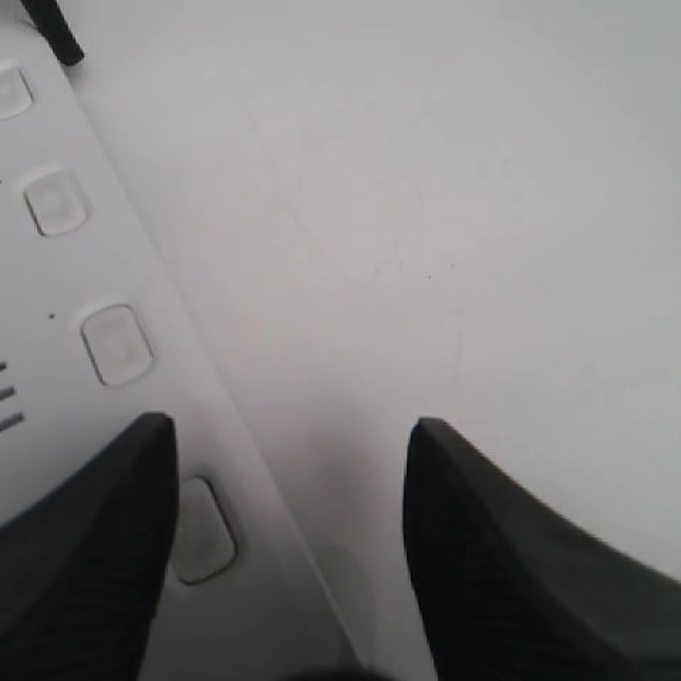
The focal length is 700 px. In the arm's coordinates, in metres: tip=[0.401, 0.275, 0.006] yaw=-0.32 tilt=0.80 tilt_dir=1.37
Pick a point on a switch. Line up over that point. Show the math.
Switch: at (202, 529)
Spot straight below the gripper: (294, 510)
Gap right in the picture ≈ -0.016 m
Gap up in the picture ≈ -0.003 m
Picture right, in the arm's axes = (cos(yaw), sin(yaw)) = (cos(-0.32), sin(-0.32)) = (0.949, -0.315)
Picture up, in the arm's axes = (-sin(yaw), cos(yaw)) = (0.315, 0.949)
Move = gap right × picture right + gap up × picture up = -0.016 × (0.949, -0.315) + (-0.003) × (0.315, 0.949) = (-0.016, 0.002) m
Target = tip + move = (0.401, 0.275) + (-0.016, 0.002) = (0.385, 0.277) m
Distance to move = √((-0.016)² + 0.002²) = 0.016 m
Lined up already (within 0.02 m)? 0.016 < 0.02, so yes
